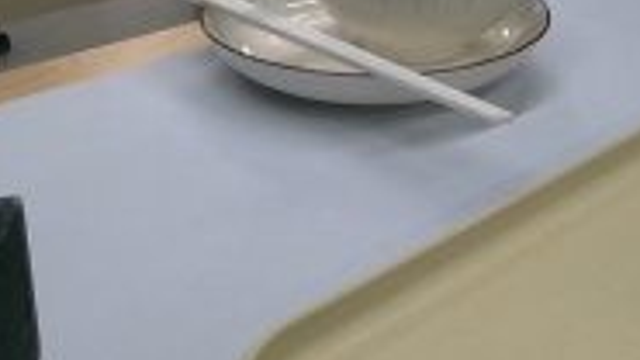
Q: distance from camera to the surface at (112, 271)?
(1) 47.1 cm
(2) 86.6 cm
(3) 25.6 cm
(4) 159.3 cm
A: (3)
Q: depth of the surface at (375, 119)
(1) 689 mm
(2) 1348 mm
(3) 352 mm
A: (3)
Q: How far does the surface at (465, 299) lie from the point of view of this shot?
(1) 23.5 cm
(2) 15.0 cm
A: (1)
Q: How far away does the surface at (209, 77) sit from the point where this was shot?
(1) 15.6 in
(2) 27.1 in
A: (1)
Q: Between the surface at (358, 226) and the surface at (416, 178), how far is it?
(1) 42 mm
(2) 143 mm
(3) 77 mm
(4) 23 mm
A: (1)
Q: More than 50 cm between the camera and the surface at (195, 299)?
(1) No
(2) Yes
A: (1)
